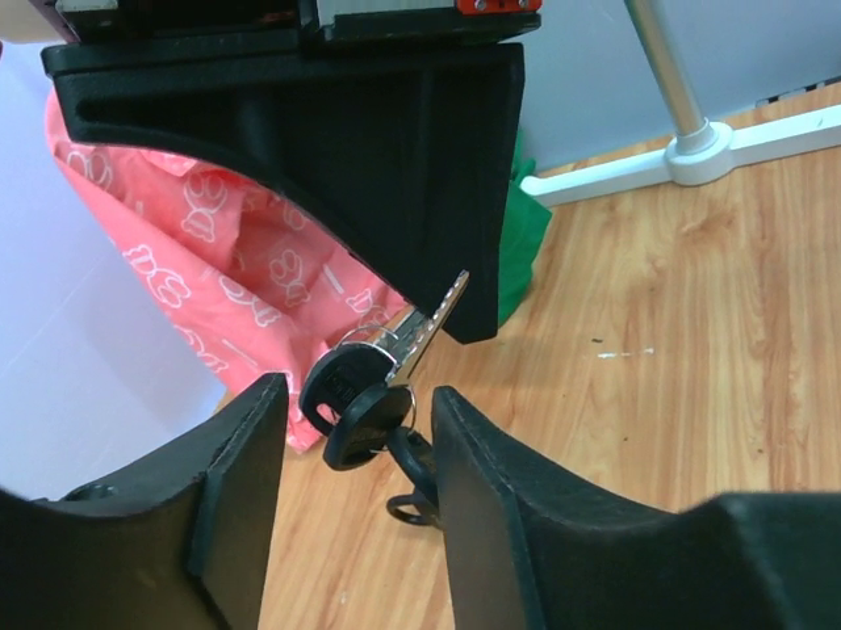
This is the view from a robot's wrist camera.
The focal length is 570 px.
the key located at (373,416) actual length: 2.9 cm
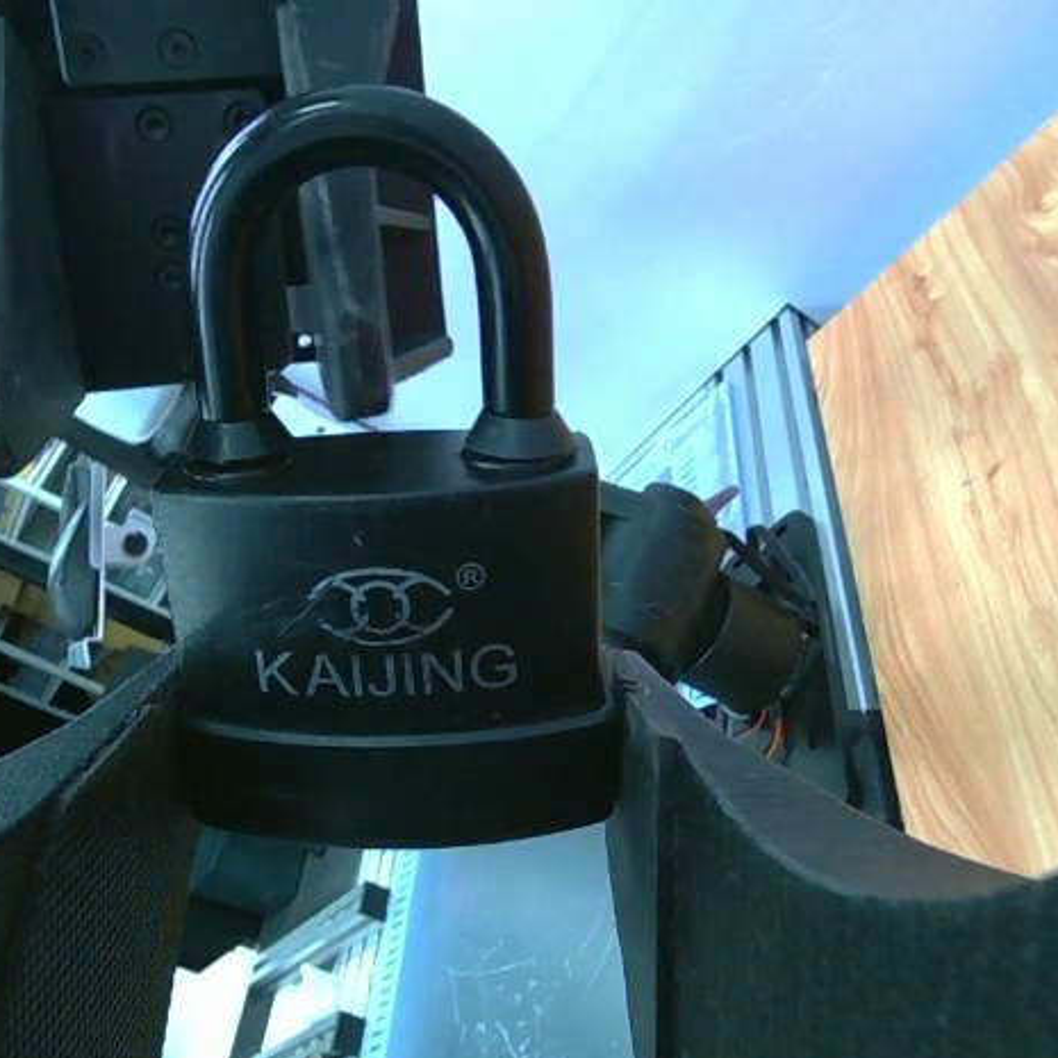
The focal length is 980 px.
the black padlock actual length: 8.4 cm
